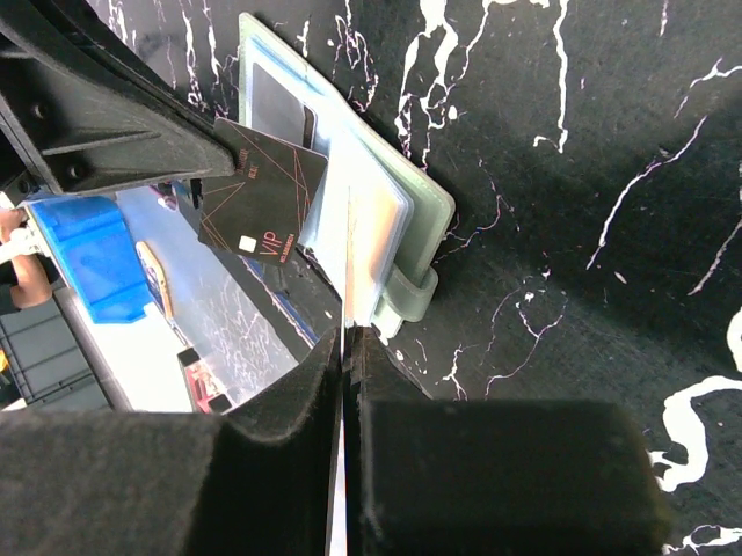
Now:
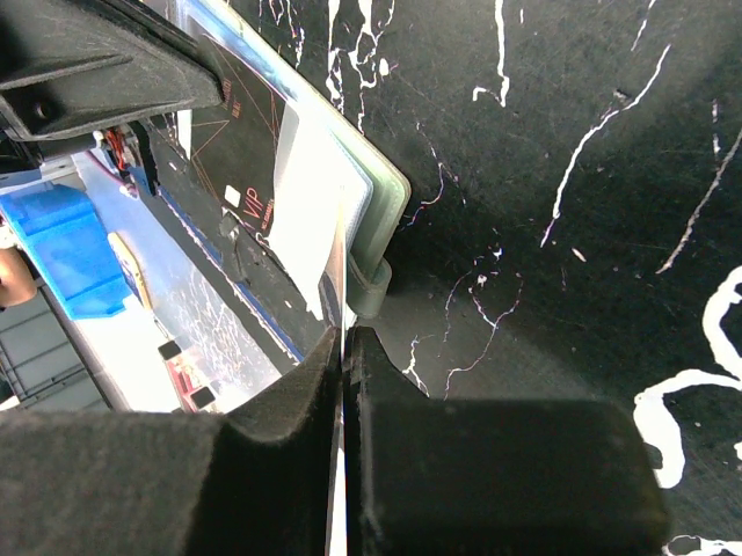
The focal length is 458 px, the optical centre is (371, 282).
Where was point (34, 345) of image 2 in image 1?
[43, 349]
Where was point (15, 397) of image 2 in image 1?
[22, 400]
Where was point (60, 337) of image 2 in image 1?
[69, 342]
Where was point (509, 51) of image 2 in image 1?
[569, 110]
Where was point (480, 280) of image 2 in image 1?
[527, 297]
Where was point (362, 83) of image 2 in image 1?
[430, 124]
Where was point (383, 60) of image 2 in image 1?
[452, 107]
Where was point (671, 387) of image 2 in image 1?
[698, 391]
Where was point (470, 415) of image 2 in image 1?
on the gripper
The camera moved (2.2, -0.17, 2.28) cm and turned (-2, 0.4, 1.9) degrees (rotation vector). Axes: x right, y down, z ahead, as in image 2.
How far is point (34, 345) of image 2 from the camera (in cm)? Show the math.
Same point in image 1: (43, 349)
Lens distortion: small
With the camera's turn undone = (43, 349) rotated by (2, -0.4, -1.9) degrees = (42, 344)
Disparity in x = 42 − 34 = 8 px, too small to triangulate
Depth ≈ 219.3 cm
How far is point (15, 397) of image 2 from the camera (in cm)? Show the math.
Same point in image 1: (22, 400)
Lens distortion: small
With the camera's turn undone = (22, 400) rotated by (2, -0.4, -1.9) degrees = (24, 395)
Disparity in x = 24 − 15 = 9 px, too small to triangulate
Depth ≈ 204.4 cm
